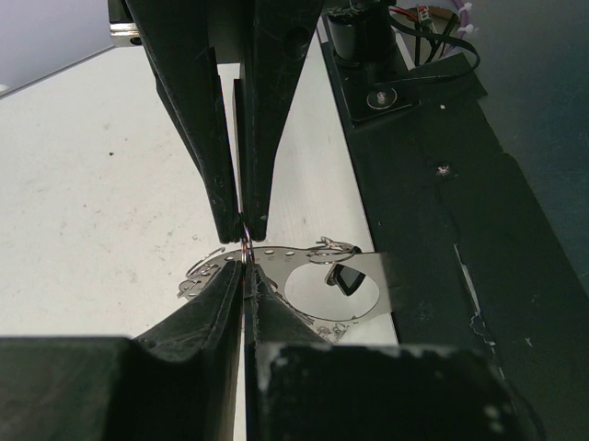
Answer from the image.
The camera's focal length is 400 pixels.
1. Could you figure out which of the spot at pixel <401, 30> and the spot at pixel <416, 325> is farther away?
the spot at pixel <401, 30>
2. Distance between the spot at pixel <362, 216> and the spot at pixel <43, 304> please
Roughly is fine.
37 cm
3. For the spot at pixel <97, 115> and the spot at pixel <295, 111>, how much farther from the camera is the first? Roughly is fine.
11 cm
